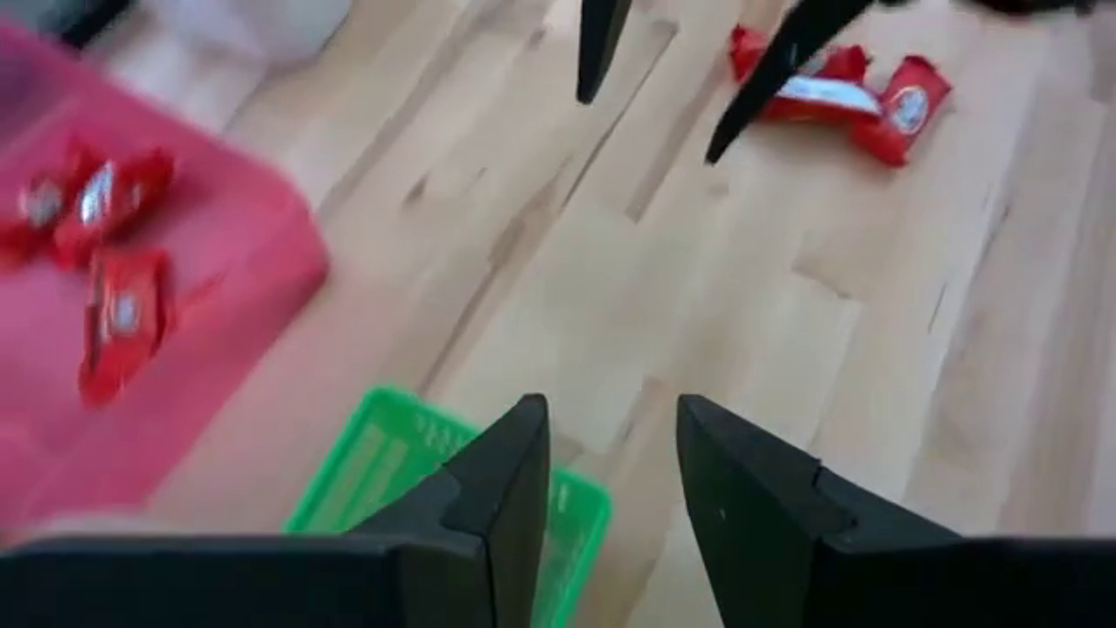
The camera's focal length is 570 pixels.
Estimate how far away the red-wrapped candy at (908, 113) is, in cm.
33.8
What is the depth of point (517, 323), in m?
0.307
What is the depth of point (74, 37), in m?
0.386
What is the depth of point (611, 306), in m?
0.309
